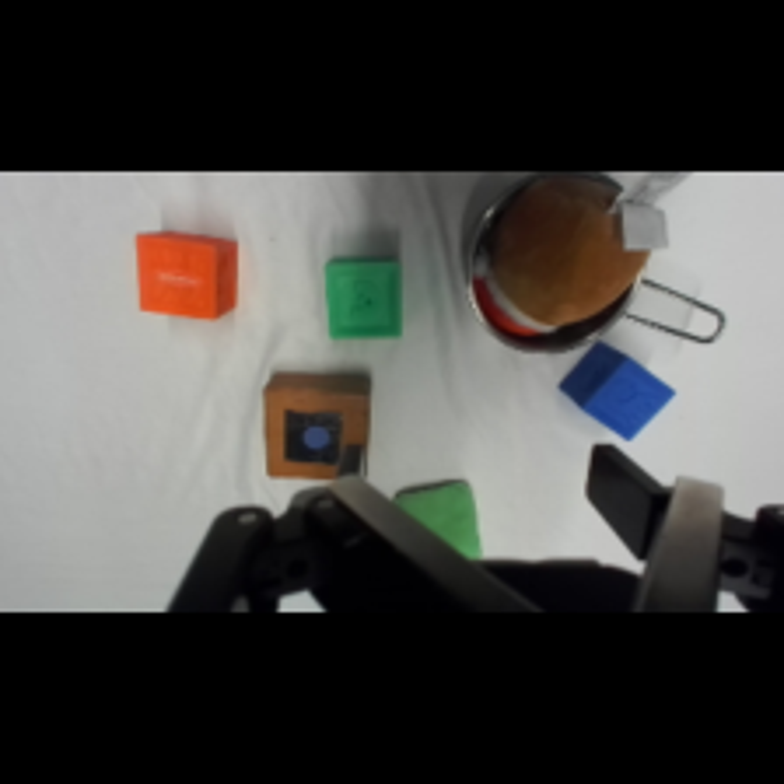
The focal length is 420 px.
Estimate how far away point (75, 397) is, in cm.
39.3
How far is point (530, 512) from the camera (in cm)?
45.3
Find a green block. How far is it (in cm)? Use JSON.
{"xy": [362, 295], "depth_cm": 32.2}
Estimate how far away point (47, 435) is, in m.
0.41
